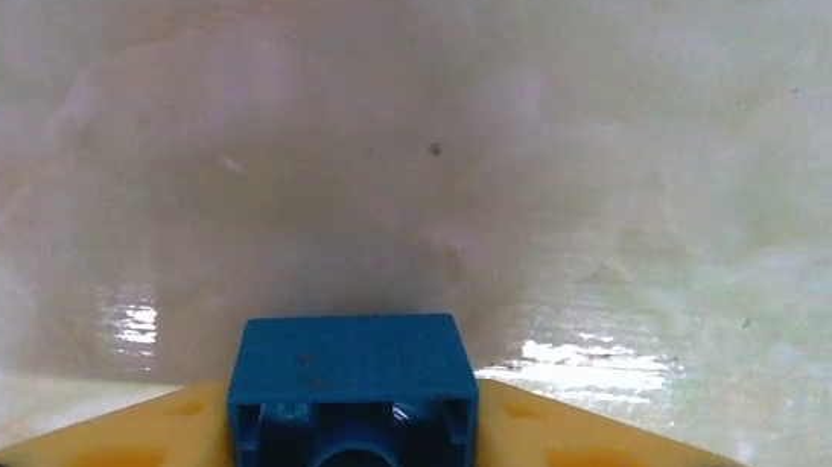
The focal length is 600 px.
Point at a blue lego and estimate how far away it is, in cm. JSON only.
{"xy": [353, 408], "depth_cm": 8.0}
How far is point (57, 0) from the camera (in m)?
0.08
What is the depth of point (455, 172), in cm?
9.0
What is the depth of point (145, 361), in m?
0.10
